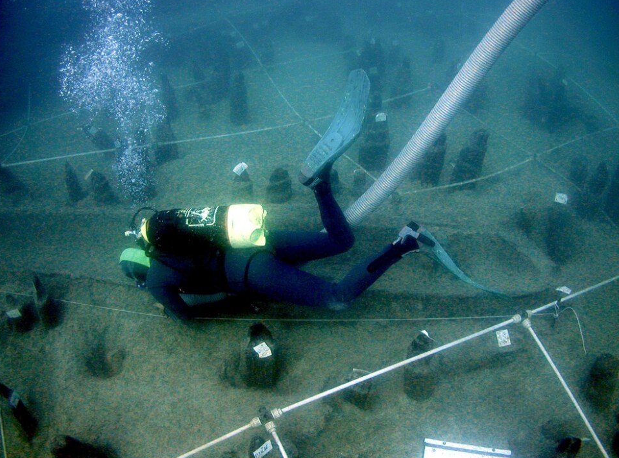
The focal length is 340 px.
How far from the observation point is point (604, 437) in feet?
9.25

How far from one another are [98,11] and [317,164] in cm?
1930

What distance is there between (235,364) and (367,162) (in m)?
4.35

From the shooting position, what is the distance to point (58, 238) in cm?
544

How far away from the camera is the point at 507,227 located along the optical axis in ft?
15.6

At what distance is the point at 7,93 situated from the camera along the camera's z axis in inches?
462

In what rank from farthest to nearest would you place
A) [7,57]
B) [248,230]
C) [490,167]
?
[7,57] → [490,167] → [248,230]

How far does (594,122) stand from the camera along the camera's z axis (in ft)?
26.8

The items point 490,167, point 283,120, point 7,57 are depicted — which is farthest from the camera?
point 7,57

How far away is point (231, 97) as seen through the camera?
8353 mm

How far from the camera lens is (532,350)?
3.34 m

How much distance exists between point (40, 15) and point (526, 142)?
18423 millimetres

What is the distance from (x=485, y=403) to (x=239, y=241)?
2573 millimetres

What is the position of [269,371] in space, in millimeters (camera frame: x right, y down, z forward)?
(-364, 1283, 3078)

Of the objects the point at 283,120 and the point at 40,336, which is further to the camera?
the point at 283,120

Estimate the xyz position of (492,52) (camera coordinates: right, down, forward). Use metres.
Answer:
(1.88, -1.82, 3.60)

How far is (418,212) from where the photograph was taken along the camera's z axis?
5024 millimetres

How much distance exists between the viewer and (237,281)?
3101 millimetres

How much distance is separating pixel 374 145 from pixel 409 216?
6.20 feet

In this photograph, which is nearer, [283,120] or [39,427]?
[39,427]

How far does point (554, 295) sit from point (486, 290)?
1.16 meters

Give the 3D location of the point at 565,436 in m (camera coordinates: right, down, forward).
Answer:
(2.02, 1.64, 2.75)

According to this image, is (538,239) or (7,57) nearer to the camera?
(538,239)
